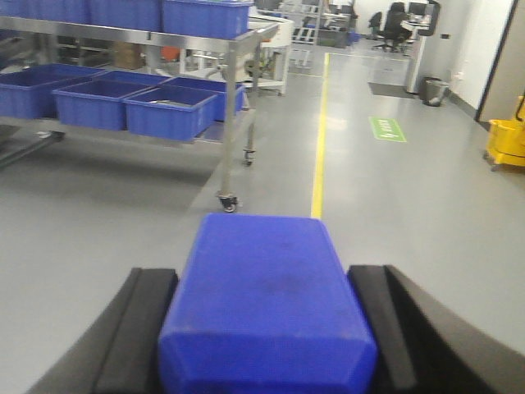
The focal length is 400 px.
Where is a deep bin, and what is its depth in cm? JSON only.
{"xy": [203, 18], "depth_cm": 184.7}
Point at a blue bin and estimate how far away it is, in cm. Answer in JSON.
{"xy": [265, 318], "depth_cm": 8.5}
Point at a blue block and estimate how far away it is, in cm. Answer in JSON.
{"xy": [198, 82], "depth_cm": 238.4}
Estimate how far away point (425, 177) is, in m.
2.861
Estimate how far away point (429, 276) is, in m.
1.798
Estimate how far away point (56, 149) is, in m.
2.799
